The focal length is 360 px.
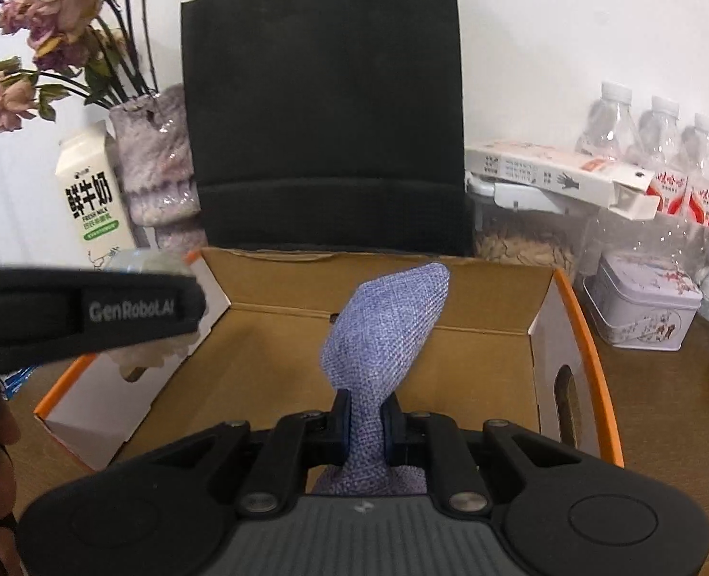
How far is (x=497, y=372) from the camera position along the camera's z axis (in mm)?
255

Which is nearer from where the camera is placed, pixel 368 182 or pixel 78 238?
pixel 368 182

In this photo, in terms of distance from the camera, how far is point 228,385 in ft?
0.886

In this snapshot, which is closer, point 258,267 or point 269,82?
point 269,82

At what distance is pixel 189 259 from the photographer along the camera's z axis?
1.033 ft

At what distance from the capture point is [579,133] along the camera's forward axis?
293 mm

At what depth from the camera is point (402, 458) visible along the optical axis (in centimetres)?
8.6

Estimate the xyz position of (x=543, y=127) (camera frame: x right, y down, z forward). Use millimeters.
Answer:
(194, -170, 305)

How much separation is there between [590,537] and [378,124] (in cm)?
26.9

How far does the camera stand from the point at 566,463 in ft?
0.207

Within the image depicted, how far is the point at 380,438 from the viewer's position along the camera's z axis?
9.8cm

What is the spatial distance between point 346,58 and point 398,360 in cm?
22.5

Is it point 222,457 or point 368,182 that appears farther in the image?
point 368,182

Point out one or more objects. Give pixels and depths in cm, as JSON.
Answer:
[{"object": "black paper bag", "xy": [324, 113], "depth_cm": 25.8}, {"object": "open cardboard box", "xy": [460, 323], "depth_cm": 29.5}, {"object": "purple woven pouch", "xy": [388, 323], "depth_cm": 13.8}]

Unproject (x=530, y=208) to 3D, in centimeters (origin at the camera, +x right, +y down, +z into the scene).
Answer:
(13.3, -6.3, 24.3)

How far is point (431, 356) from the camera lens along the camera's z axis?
277 mm

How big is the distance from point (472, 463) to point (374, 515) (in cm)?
2.7

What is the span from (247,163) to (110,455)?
0.894 feet
